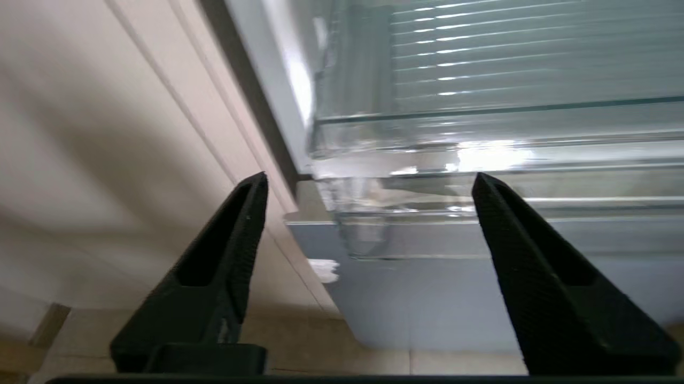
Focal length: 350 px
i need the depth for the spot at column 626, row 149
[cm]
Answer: approximately 27.9 cm
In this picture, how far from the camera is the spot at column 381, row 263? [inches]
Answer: approximately 19.3 in
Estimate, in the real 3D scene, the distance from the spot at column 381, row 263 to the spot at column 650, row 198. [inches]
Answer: approximately 12.1 in
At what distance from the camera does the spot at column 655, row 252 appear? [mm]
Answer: approximately 421 mm
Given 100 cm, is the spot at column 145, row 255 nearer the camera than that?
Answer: yes
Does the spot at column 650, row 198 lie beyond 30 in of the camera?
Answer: no
